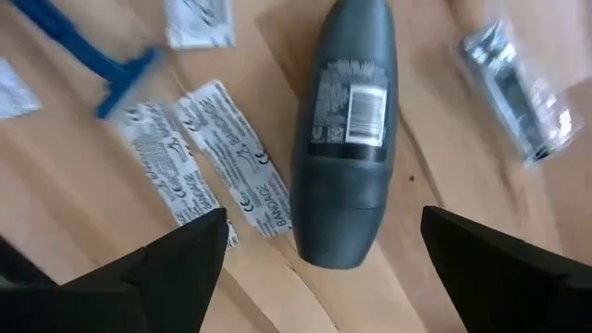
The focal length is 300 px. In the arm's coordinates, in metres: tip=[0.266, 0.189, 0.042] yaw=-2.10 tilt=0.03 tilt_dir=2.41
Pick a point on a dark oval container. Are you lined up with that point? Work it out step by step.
Dark oval container: pixel (344, 139)
Going straight down, the gripper lands at: (327, 190)
Offset right in the picture ≈ 0.006 m
Offset up in the picture ≈ 0.021 m
Picture right, in the arm's axes = (cos(yaw), sin(yaw)) = (cos(-2.10), sin(-2.10)) = (-0.505, -0.863)
Picture up, in the arm's axes = (-sin(yaw), cos(yaw)) = (0.863, -0.505)
Move = offset right × picture right + offset up × picture up = 0.006 × (-0.505, -0.863) + 0.021 × (0.863, -0.505) = (0.015, -0.016) m
Goal = tip + move = (0.266, 0.189) + (0.015, -0.016) = (0.281, 0.173) m
Distance to move = √(0.015² + (-0.016)²) = 0.022 m
Lined up (within 0.02 m)? 0.022 ≥ 0.02, so no
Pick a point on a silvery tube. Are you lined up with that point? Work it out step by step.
Silvery tube: pixel (513, 88)
Going straight down, the gripper lands at: (327, 190)
Offset right in the picture ≈ 0.091 m
Offset up in the picture ≈ 0.039 m
Picture right, in the arm's axes = (cos(yaw), sin(yaw)) = (cos(-2.10), sin(-2.10)) = (-0.505, -0.863)
Picture up, in the arm's axes = (-sin(yaw), cos(yaw)) = (0.863, -0.505)
Move = offset right × picture right + offset up × picture up = 0.091 × (-0.505, -0.863) + 0.039 × (0.863, -0.505) = (-0.012, -0.098) m
Goal = tip + move = (0.266, 0.189) + (-0.012, -0.098) = (0.254, 0.091) m
Distance to move = √((-0.012)² + (-0.098)²) = 0.099 m
Lined up (within 0.02 m)? 0.099 ≥ 0.02, so no
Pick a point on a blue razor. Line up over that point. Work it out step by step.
Blue razor: pixel (97, 60)
Going straight down, the gripper lands at: (327, 190)
Offset right in the picture ≈ -0.095 m
Offset up in the picture ≈ 0.052 m
Picture right, in the arm's axes = (cos(yaw), sin(yaw)) = (cos(-2.10), sin(-2.10)) = (-0.505, -0.863)
Picture up, in the arm's axes = (-sin(yaw), cos(yaw)) = (0.863, -0.505)
Move = offset right × picture right + offset up × picture up = -0.095 × (-0.505, -0.863) + 0.052 × (0.863, -0.505) = (0.093, 0.056) m
Goal = tip + move = (0.266, 0.189) + (0.093, 0.056) = (0.359, 0.245) m
Distance to move = √(0.093² + 0.056²) = 0.109 m
Lined up to begin with (within 0.02 m)? 0.109 ≥ 0.02, so no
